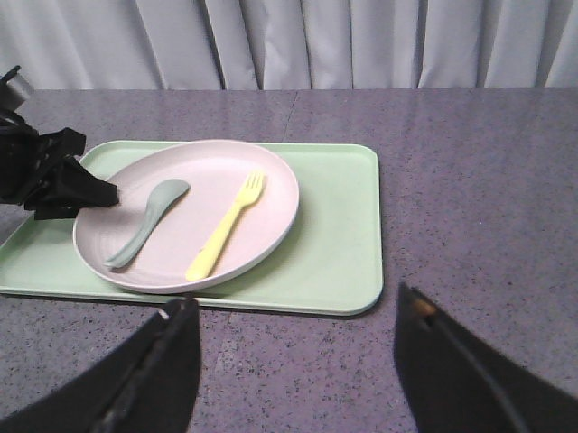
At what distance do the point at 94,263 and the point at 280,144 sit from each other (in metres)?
0.27

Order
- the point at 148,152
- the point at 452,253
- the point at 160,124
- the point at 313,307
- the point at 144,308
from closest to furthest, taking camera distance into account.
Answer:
1. the point at 313,307
2. the point at 144,308
3. the point at 452,253
4. the point at 148,152
5. the point at 160,124

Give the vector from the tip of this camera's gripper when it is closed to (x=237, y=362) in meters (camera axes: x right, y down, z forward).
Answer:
(-0.040, 0.087, 0.225)

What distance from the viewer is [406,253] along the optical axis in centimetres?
41.9

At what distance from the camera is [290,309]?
36.7 cm

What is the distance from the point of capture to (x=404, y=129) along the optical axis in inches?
23.92

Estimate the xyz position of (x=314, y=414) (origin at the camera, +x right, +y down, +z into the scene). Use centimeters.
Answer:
(2.0, 14.2, 30.6)

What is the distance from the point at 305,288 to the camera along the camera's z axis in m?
0.39

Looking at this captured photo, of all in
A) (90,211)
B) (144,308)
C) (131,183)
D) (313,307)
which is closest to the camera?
(313,307)

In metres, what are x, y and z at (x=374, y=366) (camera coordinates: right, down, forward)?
(0.065, 0.119, 0.331)

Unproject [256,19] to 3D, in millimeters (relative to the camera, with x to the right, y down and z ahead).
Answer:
(-46, -293, 702)

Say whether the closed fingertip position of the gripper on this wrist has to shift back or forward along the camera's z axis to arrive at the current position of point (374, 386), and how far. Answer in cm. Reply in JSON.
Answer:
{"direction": "forward", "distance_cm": 20.2}

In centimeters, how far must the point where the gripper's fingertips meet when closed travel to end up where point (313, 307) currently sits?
25.2

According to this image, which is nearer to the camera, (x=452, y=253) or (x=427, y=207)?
(x=452, y=253)

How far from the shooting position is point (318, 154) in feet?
1.84

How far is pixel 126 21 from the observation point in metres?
0.72

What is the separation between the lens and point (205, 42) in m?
0.73

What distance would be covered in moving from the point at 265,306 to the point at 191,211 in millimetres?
161

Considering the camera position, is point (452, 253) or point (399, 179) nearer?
point (452, 253)

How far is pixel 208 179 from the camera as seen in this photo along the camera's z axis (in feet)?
1.72

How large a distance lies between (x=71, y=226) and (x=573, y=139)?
60.3 centimetres

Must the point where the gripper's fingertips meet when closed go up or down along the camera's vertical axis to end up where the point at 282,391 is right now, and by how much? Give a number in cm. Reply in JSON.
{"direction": "down", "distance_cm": 10.1}

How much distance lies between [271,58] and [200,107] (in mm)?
143

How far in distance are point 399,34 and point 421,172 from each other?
281 millimetres

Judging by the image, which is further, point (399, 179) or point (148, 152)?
point (148, 152)

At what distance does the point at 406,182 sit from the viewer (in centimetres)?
50.8

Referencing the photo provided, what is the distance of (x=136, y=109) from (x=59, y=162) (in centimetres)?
32.5
